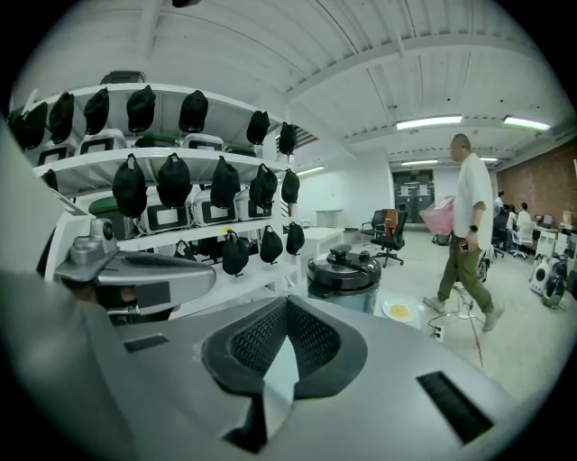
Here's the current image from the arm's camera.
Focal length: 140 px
The photo places point (x=251, y=193) at a depth of 2.7 feet.
The camera sees the pressure cooker at (x=343, y=275) at a depth of 1.2 feet.
Taking depth into account, point (x=324, y=201) and the pressure cooker at (x=343, y=275) are 15.8 feet apart.
Measured point to point, point (x=385, y=125) and point (x=354, y=179) are 6.6 feet apart.
Point (x=296, y=199) and point (x=251, y=193) sit about 1.3 feet from each other.
In this image, the depth of point (x=296, y=199) is roughly 3.5 feet.
